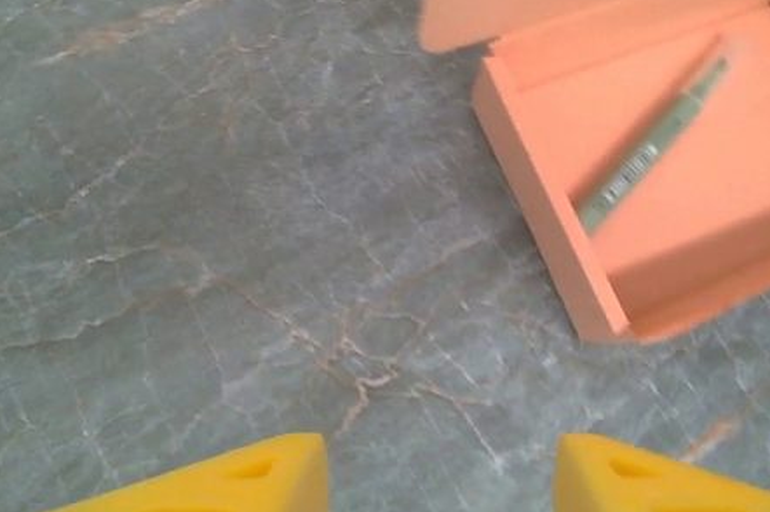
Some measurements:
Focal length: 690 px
What's the left-right separation from the fingertips to the box at x=753, y=202 in cm?
12.5 centimeters to the right
Along the gripper's forward direction, how far do the fingertips have left to the box at x=753, y=202 in cm?
18.0 centimeters
